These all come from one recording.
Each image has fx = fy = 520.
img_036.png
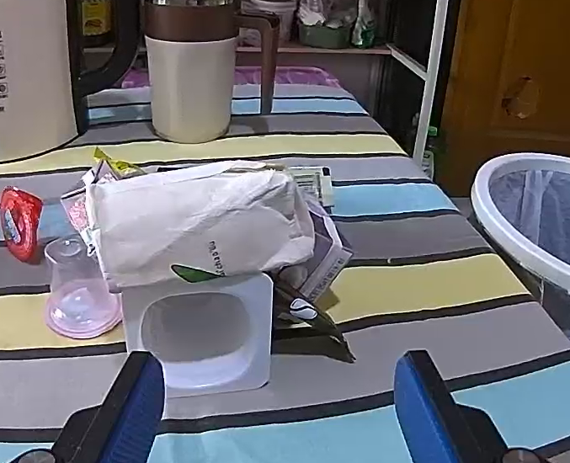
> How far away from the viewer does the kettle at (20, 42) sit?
around 14.6 inches
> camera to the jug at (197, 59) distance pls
around 16.4 inches
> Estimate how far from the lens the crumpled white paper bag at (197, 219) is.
around 7.6 inches
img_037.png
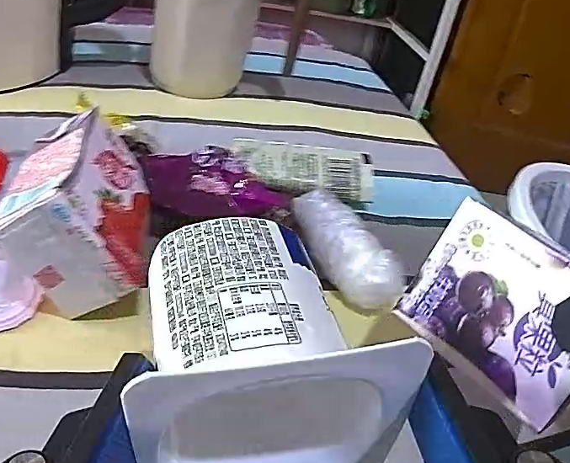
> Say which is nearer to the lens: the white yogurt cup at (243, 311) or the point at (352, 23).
the white yogurt cup at (243, 311)
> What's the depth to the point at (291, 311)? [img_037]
around 4.4 inches
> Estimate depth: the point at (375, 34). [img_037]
around 55.4 inches
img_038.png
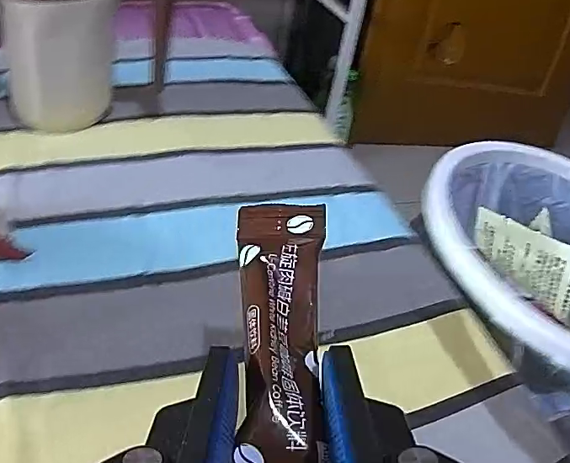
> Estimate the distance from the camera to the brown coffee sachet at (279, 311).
around 5.1 inches
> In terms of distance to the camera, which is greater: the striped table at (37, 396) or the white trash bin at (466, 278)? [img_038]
the white trash bin
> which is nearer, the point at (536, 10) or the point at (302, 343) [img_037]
the point at (302, 343)
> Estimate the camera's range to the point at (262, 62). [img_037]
around 18.3 inches
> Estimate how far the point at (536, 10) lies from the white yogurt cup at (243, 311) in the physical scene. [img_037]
around 53.5 inches
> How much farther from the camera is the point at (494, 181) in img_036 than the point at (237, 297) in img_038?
8.3 inches
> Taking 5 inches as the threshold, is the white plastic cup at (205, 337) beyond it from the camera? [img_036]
yes
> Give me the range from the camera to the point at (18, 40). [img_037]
around 12.5 inches
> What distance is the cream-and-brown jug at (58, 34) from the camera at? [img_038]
around 10.9 inches
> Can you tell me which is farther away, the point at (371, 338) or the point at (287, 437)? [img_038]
the point at (371, 338)
